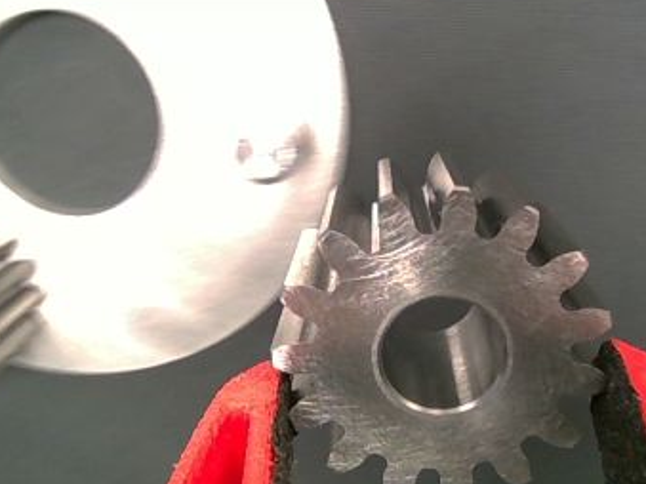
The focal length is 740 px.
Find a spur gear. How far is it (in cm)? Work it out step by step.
Position in the image: (437, 342)
Endpoints: (294, 265), (559, 402)
Size in pixels = √((559 − 294)² + (402 − 265)²) = 298 px
Physical size ≈ 3.7 cm
Depth = focal length × physical size ÷ size in pixels = 740 × 3.7 ÷ 298 = 9.2 cm
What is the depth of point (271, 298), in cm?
18.4
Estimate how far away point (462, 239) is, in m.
0.084
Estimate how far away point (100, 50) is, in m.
0.174
